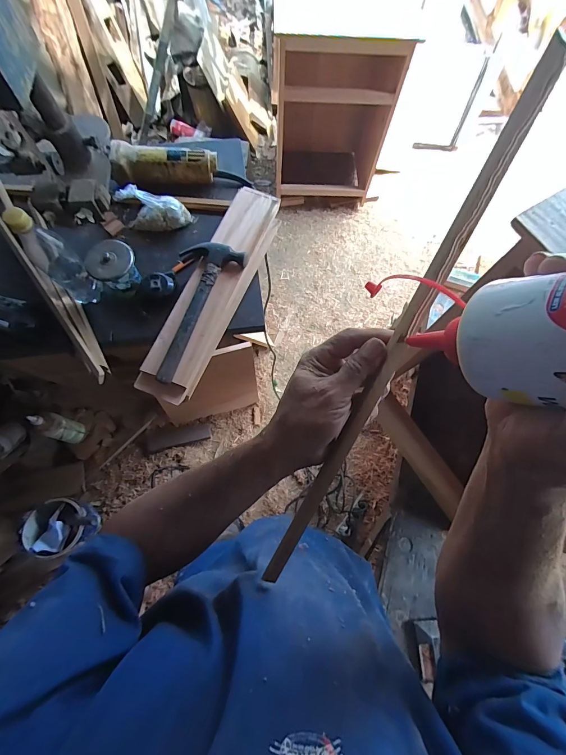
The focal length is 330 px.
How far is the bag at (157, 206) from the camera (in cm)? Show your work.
Endpoints: (112, 196), (193, 220)
True size ≈ 16.9 cm
Size in the image = √((193 − 112)² + (220 − 196)²) = 84 px
Distance from the camera = focal length × true size ÷ size in the image = 330 × 16.9 ÷ 84 = 66.4 cm
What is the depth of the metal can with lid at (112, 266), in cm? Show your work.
Endpoints: (84, 266), (136, 266)
True size ≈ 9.4 cm
Size in the image = 136 − 84 = 52 px
Distance from the camera = focal length × true size ÷ size in the image = 330 × 9.4 ÷ 52 = 59.7 cm
